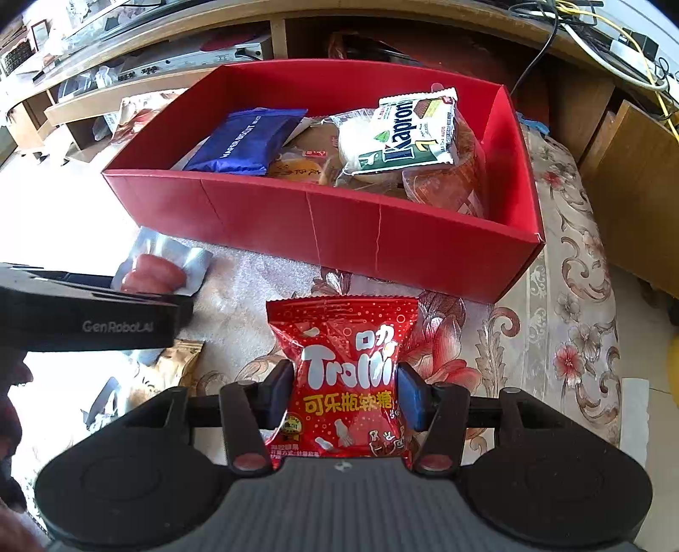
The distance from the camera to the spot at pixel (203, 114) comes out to 0.25 metres.
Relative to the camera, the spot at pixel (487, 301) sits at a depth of 0.18 metres.
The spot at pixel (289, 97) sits 0.27 metres from the camera.
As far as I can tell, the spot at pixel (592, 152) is 0.31 metres from the camera.
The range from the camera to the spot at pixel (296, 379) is 0.13 metres.
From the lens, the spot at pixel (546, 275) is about 0.19 metres away.
